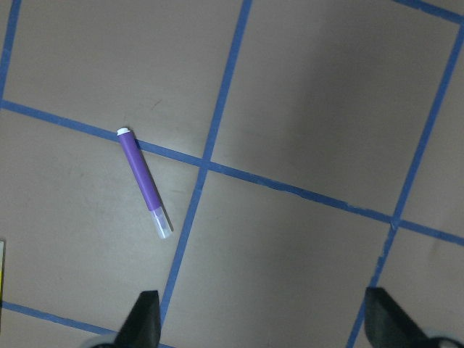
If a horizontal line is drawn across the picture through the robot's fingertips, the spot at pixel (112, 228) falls above it.
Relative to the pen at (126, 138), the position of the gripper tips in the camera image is lower.
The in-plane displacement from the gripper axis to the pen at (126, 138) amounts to 5 inches to the left and 3 inches up.
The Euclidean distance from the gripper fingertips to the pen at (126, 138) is 11 inches.
